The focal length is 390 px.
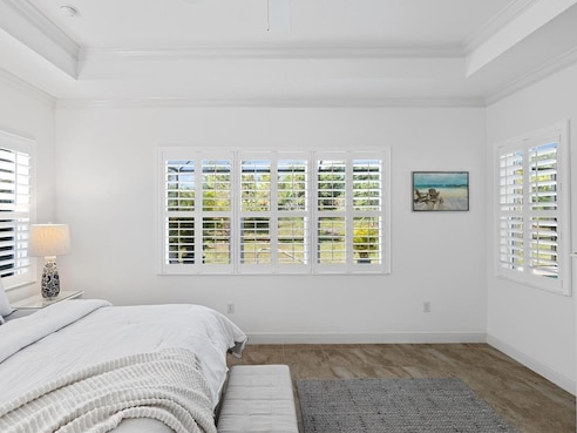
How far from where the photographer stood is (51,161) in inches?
157

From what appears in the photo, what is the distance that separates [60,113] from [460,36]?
404 centimetres

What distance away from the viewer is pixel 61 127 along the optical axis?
407cm

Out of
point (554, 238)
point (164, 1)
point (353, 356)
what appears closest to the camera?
point (164, 1)

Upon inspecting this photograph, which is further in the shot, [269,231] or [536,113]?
[269,231]

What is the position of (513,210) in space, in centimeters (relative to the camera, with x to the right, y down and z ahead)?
(216, -6, 382)

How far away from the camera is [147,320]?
2.51m

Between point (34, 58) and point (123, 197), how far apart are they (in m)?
1.58

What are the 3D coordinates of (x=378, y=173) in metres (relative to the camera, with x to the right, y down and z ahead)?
(0.98, -0.48, 4.26)

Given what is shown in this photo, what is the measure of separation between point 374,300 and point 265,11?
3.04 meters

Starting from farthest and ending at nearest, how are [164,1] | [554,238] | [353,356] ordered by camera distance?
[353,356] > [554,238] > [164,1]

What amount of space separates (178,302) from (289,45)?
2.84 m

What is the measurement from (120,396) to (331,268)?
3.05 metres

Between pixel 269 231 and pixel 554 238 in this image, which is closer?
pixel 554 238

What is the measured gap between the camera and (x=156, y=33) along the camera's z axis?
3.17 meters

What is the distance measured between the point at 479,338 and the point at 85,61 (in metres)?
4.88

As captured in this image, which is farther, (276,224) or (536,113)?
(276,224)

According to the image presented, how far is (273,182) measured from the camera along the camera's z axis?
4217mm

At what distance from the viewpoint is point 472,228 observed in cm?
430

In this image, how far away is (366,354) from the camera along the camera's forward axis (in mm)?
3917

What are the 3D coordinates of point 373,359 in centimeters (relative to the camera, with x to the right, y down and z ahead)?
(82, 138, 380)

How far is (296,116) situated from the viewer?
165 inches

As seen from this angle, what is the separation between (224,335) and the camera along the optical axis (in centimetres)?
280
